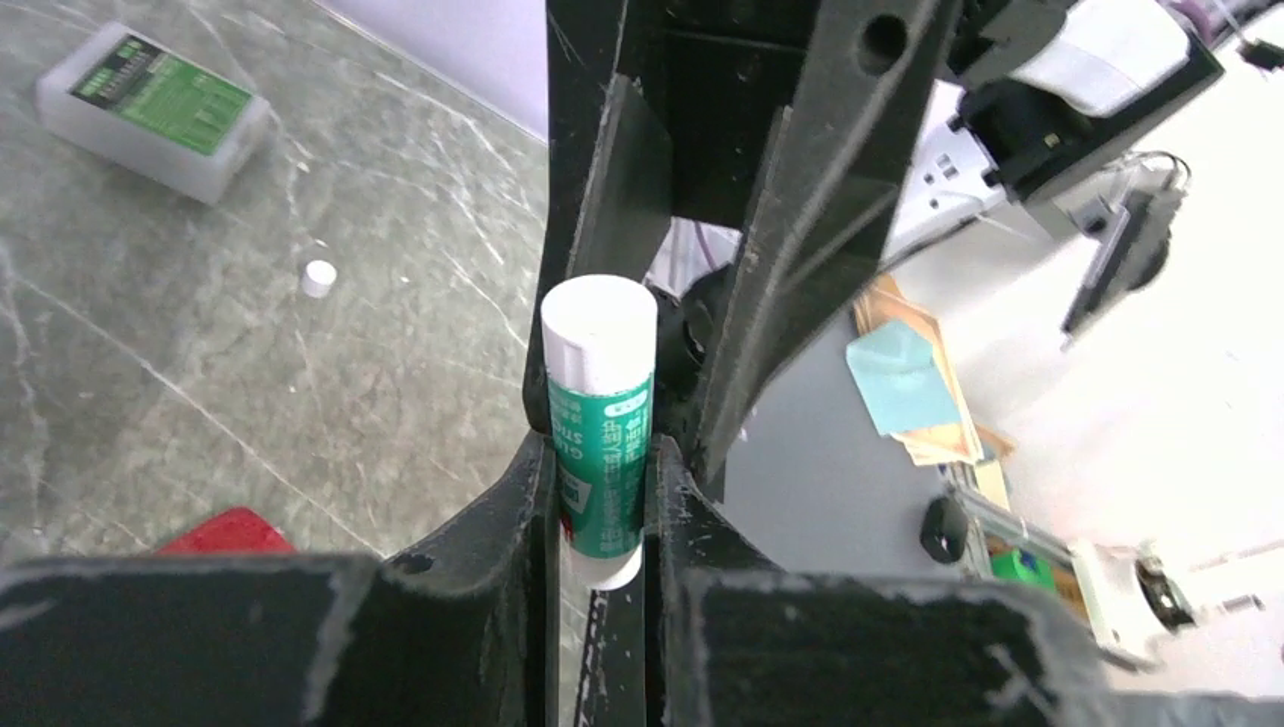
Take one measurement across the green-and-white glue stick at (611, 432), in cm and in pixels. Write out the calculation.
Real span ≈ 1.8 cm
Edge pixels: (551, 432), (650, 432)
Span in the image = 650 − 551 = 99 px
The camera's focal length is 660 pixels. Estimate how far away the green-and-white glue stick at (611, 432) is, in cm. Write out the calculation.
Distance from the camera = focal length × real span / span in the image = 660 × 1.8 / 99 = 12.0 cm
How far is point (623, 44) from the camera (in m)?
0.125
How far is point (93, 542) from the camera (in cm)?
34.5
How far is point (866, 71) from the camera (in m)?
0.112
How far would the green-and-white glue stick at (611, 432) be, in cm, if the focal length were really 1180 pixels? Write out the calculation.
Distance from the camera = focal length × real span / span in the image = 1180 × 1.8 / 99 = 21.5 cm
